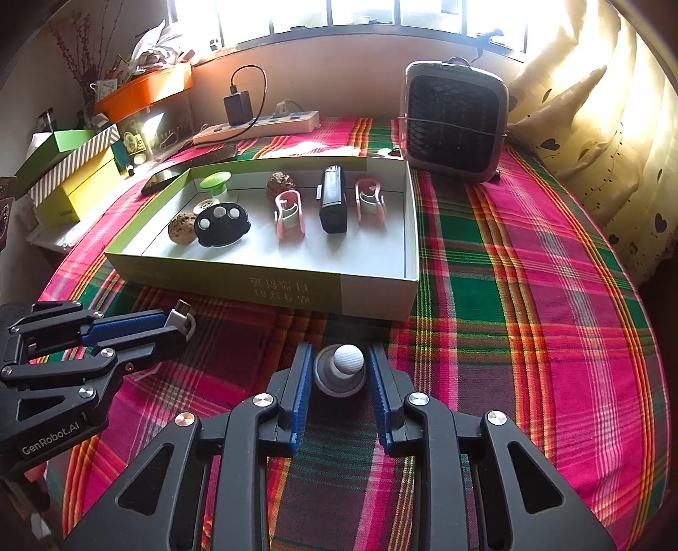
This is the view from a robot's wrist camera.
camera-to-point x=134, y=386 distance	121mm
point x=372, y=449 distance from viewpoint	102mm
point x=455, y=245 vs point x=254, y=408 closest	Point x=254, y=408
